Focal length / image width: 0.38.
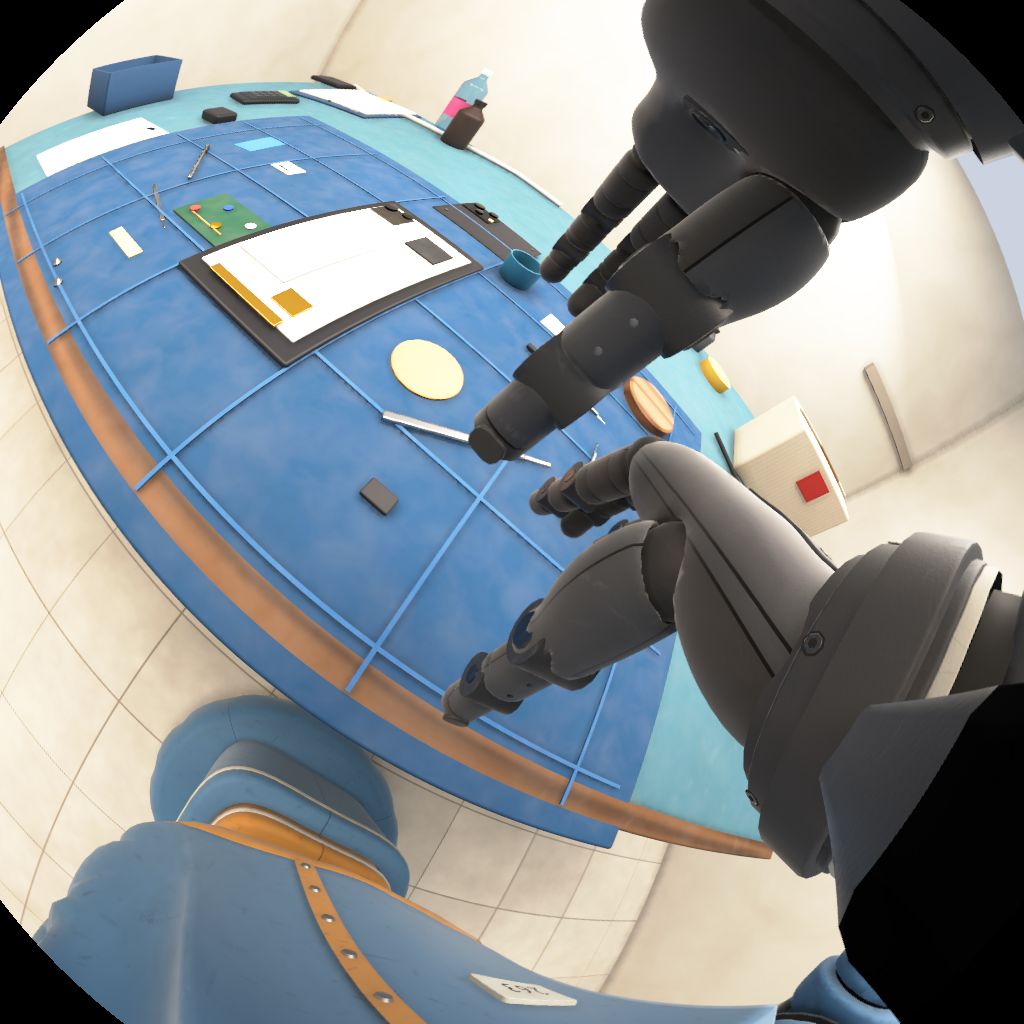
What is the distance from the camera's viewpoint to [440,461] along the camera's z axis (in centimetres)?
35.7

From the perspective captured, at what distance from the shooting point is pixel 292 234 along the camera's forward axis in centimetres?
33.9

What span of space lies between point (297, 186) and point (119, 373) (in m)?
0.446

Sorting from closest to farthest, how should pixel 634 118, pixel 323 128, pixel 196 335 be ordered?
1. pixel 634 118
2. pixel 196 335
3. pixel 323 128

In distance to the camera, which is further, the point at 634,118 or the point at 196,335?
the point at 196,335

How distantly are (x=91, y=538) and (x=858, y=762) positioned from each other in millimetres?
1231

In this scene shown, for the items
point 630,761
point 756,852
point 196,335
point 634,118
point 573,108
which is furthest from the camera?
point 573,108

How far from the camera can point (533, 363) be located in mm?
84

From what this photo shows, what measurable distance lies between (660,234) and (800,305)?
178.6 cm

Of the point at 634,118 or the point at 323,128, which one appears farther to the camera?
the point at 323,128

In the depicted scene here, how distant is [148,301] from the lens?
22.3cm

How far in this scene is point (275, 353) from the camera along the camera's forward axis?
0.948ft

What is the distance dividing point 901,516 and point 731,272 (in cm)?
222.9

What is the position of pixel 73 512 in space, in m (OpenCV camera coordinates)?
(-1.152, 0.001, 0.540)

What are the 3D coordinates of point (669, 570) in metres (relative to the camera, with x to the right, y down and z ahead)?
(0.034, 0.013, 0.078)

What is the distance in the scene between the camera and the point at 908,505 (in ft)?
3.985

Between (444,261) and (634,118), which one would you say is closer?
(634,118)

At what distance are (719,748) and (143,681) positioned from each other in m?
1.185

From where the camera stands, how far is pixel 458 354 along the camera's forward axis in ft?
1.420

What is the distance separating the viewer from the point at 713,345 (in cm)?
152.6

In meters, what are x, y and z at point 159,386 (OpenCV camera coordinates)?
(-0.300, -0.107, 0.220)

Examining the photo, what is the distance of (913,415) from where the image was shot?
114.4cm

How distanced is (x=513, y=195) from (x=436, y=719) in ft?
4.008
